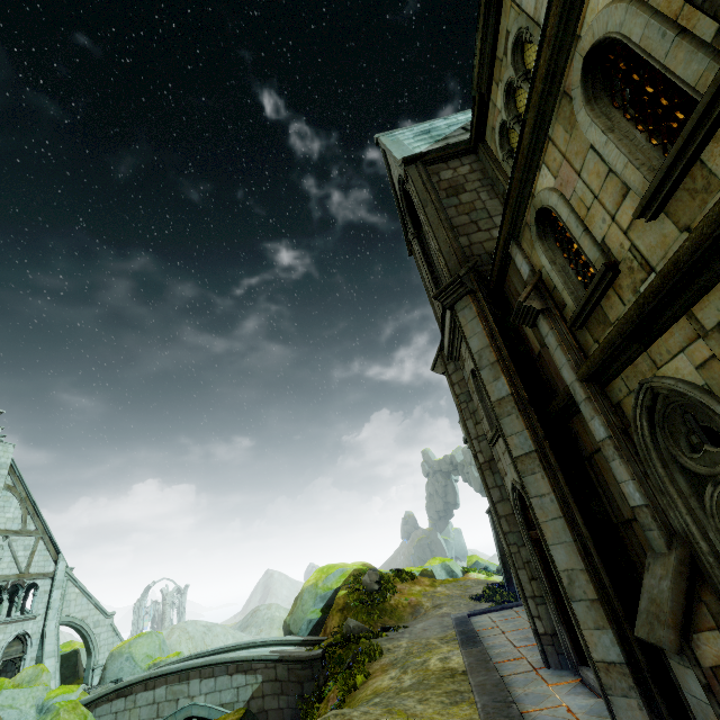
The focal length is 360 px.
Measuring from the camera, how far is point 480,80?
9953 millimetres

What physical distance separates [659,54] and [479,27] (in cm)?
782

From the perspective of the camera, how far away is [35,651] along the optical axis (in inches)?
824

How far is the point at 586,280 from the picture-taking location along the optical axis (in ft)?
19.2

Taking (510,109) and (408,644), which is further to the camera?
(408,644)

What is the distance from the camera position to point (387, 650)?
1391cm

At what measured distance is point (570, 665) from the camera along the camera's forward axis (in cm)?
782

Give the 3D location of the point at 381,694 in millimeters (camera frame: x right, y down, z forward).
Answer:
(591, 9021, 9703)

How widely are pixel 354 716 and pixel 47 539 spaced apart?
25.7 m

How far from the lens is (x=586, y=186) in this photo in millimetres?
5039

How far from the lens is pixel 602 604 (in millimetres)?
5715

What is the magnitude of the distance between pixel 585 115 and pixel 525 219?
2423 millimetres

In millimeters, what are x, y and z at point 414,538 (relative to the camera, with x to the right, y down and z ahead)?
(11689, 38201, 77125)

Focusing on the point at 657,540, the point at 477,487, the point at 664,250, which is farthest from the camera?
the point at 477,487

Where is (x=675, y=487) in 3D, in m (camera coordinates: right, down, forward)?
(4.19, 1.69, 4.78)

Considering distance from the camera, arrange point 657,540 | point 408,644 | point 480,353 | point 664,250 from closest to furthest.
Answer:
point 664,250
point 657,540
point 480,353
point 408,644

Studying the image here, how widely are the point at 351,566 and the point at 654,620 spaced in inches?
923

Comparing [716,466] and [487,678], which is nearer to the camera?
[716,466]

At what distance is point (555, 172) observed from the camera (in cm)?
569

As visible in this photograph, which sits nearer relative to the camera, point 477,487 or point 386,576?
point 386,576

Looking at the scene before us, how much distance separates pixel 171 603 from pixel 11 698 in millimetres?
69167

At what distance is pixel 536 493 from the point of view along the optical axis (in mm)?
6773

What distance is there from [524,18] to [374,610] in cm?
2371
